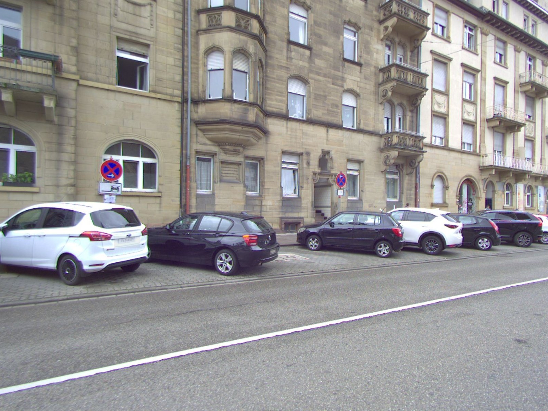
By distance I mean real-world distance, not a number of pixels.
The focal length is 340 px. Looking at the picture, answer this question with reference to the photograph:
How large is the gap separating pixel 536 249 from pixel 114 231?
1632 cm

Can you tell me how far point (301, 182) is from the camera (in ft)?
55.4

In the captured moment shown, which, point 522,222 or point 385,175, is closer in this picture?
point 522,222

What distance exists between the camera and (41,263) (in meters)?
6.82

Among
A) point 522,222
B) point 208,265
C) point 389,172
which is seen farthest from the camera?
point 389,172

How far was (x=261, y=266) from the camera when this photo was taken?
29.4 ft

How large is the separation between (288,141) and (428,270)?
9.35 metres

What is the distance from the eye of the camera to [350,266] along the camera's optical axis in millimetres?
9477

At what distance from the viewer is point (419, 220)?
12.9m

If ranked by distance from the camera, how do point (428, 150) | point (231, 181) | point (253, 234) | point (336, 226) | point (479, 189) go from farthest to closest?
point (479, 189)
point (428, 150)
point (231, 181)
point (336, 226)
point (253, 234)

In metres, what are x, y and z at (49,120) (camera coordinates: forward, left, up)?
(11.07, 7.38, 2.69)

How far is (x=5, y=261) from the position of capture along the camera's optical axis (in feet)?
24.0

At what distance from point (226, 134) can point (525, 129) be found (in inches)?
1126

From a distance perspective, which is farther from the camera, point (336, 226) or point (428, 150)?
point (428, 150)

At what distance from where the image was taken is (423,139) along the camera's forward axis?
72.3ft

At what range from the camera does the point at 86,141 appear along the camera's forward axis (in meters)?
12.0

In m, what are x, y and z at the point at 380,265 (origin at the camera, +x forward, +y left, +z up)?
(9.73, -3.08, -1.68)

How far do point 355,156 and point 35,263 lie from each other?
15647mm

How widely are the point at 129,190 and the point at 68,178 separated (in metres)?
2.03

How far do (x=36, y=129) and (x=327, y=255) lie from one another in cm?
1017

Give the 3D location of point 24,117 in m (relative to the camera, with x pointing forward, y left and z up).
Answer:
(10.73, 7.95, 2.68)

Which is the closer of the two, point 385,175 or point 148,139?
point 148,139

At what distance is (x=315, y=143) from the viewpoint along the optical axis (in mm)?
17280
